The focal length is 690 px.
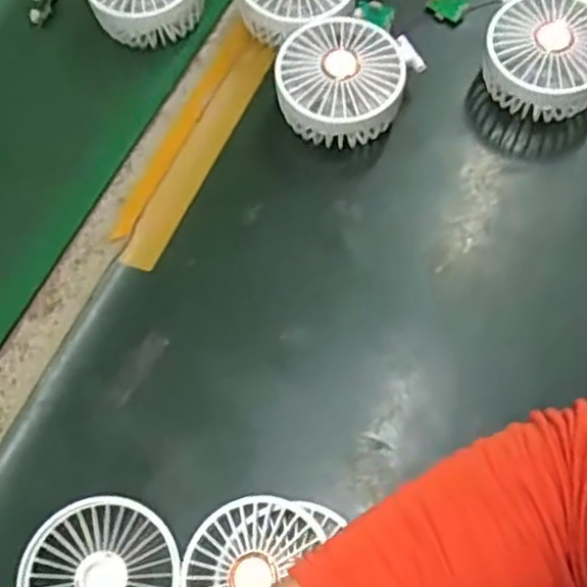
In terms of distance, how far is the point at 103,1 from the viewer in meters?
0.534

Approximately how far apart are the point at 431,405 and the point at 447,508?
141mm

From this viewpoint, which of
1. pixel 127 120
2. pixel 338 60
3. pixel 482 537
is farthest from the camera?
pixel 127 120

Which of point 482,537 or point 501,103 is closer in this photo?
point 482,537

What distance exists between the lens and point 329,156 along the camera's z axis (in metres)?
0.499

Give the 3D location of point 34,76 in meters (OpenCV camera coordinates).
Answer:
(-0.199, -0.167, 0.547)

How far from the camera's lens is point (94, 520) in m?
0.401

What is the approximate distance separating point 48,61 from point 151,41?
8.3cm

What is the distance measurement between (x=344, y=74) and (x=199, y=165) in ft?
0.394

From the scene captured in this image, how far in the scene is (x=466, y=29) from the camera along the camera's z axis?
0.535 m

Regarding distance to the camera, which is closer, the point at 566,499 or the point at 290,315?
the point at 566,499

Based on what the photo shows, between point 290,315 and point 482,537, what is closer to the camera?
point 482,537

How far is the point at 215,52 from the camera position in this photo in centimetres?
54.2

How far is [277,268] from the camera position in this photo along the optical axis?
1.526 ft

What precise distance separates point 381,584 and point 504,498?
0.212 ft

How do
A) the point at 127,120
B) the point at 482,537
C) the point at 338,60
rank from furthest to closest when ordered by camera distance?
the point at 127,120
the point at 338,60
the point at 482,537

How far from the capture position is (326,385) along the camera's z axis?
1.434ft

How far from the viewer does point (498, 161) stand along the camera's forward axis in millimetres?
499

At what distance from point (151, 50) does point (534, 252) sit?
1.116 ft

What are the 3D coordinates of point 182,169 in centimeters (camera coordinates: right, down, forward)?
(-7.9, -8.8, 49.9)

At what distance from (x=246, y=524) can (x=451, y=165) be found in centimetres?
28.9

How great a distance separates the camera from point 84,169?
0.540 metres

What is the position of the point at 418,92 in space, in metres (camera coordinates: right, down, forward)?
(0.093, -0.150, 0.518)
